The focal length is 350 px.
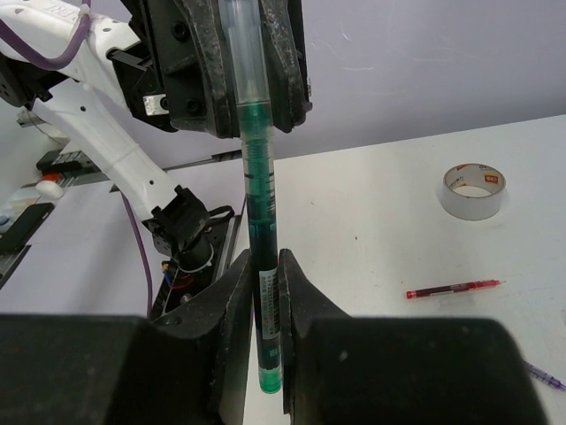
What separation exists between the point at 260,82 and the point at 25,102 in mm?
429

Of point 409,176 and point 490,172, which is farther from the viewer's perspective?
point 409,176

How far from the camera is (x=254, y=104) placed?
0.091m

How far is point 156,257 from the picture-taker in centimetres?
64.1

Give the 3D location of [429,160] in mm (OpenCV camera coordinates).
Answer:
(272, -106, 642)

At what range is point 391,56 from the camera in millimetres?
637

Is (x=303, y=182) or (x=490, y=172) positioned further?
(x=303, y=182)

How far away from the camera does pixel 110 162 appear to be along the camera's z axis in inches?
17.27

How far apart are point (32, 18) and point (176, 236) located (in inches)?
11.13

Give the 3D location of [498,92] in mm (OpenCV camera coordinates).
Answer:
(416, -242, 663)

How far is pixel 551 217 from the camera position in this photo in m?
0.493

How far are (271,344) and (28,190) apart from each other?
114.6 centimetres

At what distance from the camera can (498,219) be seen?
513 mm

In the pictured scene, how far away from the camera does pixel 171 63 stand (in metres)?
0.151

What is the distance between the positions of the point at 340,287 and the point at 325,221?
136mm

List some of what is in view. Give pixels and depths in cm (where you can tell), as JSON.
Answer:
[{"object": "tape roll", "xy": [474, 190]}, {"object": "green pen", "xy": [258, 177], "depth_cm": 10.5}]

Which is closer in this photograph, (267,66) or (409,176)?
(267,66)

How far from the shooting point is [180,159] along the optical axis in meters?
0.842
